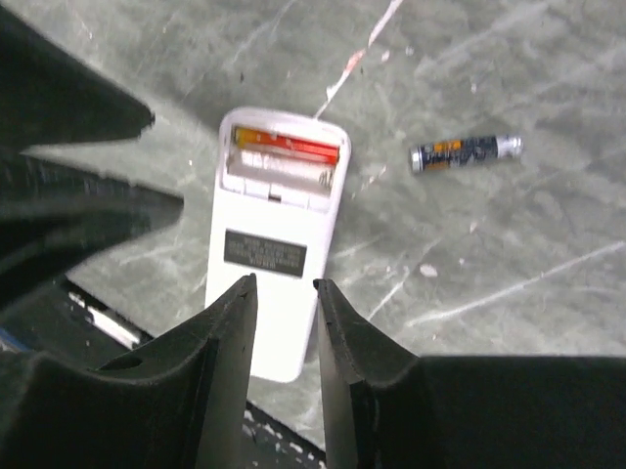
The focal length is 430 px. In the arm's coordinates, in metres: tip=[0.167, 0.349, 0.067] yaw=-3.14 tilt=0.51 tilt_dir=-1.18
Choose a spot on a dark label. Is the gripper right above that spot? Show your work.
Dark label: at (252, 251)
Going straight down, the gripper lands at: (307, 241)
Error right in the image ≈ -0.025 m
Error up in the image ≈ -0.006 m
Image right, in the arm's axes = (cos(yaw), sin(yaw)) = (cos(-3.14), sin(-3.14)) = (-1.000, -0.002)
Image up, in the arm's axes = (-sin(yaw), cos(yaw)) = (0.002, -1.000)
Move = error right · image right + error up · image up = -0.025 · (-1.000, -0.002) + (-0.006) · (0.002, -1.000) = (0.025, 0.006) m
Target = tip + move = (0.167, 0.349) + (0.025, 0.006) = (0.192, 0.355) m
Length of the move = √(0.025² + 0.006²) = 0.026 m
Lined up (within 0.02 m)? 0.026 ≥ 0.02, so no
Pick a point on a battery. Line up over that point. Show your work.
Battery: at (451, 153)
Going straight down, the gripper lands at: (307, 241)
Error right in the image ≈ 0.055 m
Error up in the image ≈ 0.039 m
Image right, in the arm's axes = (cos(yaw), sin(yaw)) = (cos(-3.14), sin(-3.14)) = (-1.000, -0.002)
Image up, in the arm's axes = (-sin(yaw), cos(yaw)) = (0.002, -1.000)
Move = error right · image right + error up · image up = 0.055 · (-1.000, -0.002) + 0.039 · (0.002, -1.000) = (-0.055, -0.039) m
Target = tip + move = (0.167, 0.349) + (-0.055, -0.039) = (0.112, 0.310) m
Length of the move = √((-0.055)² + (-0.039)²) = 0.067 m
Already lined up (within 0.02 m)? 0.067 ≥ 0.02, so no
